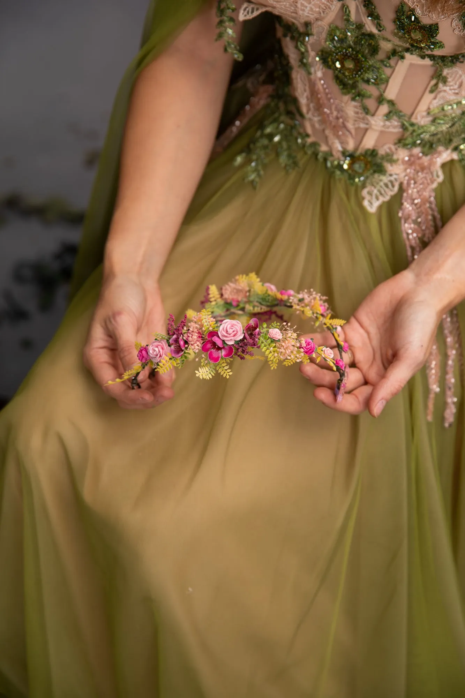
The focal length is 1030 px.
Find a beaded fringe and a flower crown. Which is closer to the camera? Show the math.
Beaded fringe: pixel (414, 239), depth ~ 92.2 cm
Flower crown: pixel (243, 331), depth ~ 79.6 cm
Comparison: 79.6 < 92.2
Closer: flower crown
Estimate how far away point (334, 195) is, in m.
0.96
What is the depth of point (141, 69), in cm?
98.1
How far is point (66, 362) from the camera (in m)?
0.91
